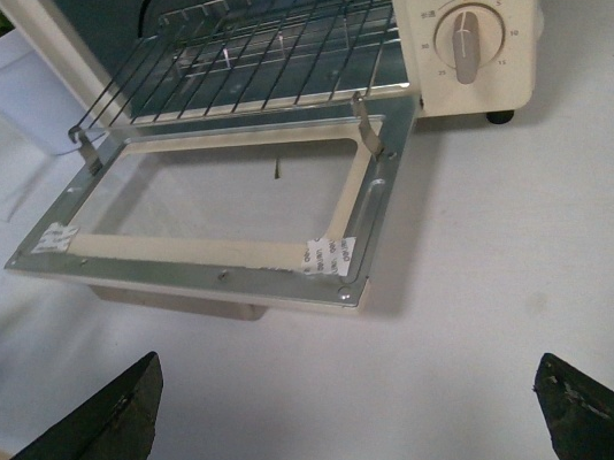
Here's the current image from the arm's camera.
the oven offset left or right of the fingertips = 4.7 cm left
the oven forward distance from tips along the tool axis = 29.4 cm
